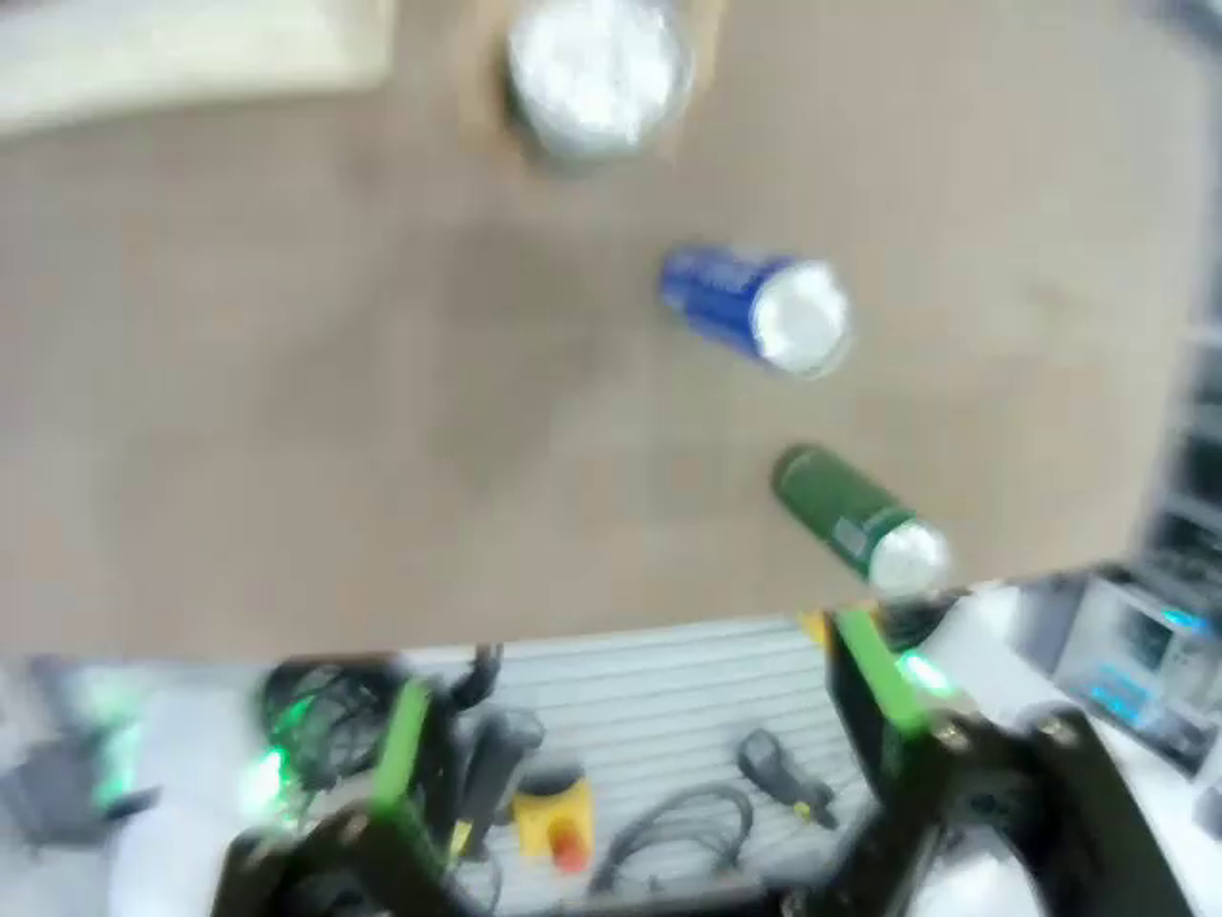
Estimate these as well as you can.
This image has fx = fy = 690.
(1) Who is nearer to the camera, the green can located at [860, 522] or the blue can located at [755, 312]?
Solution: the blue can
(2) check: width of the blue can located at [755, 312] < 8 cm?
Solution: yes
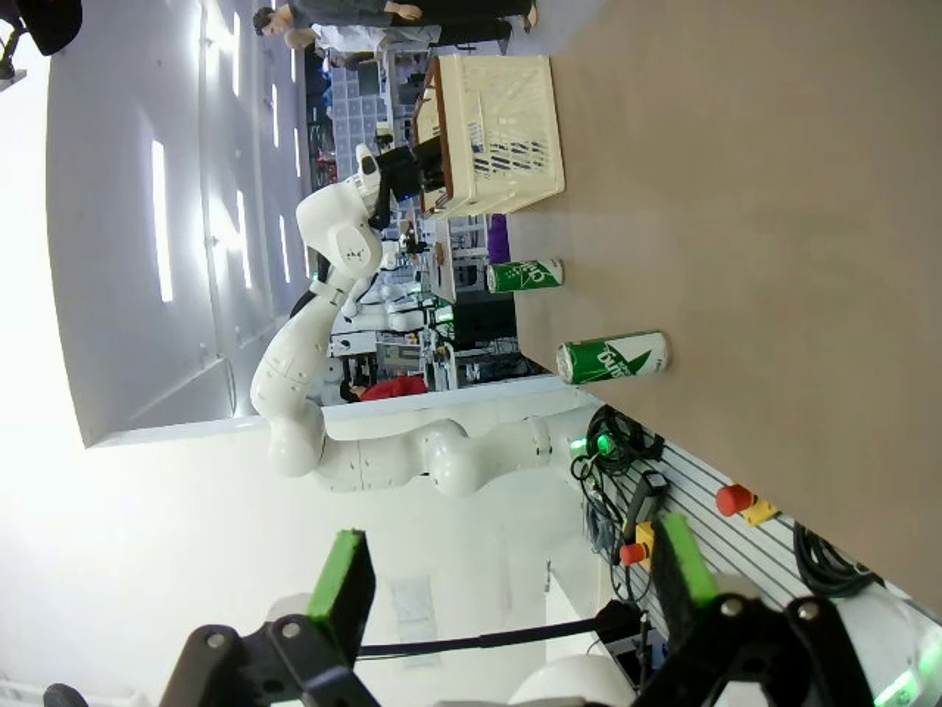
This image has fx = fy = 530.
(3) check: width of one of the cans < 8 cm?
Solution: yes
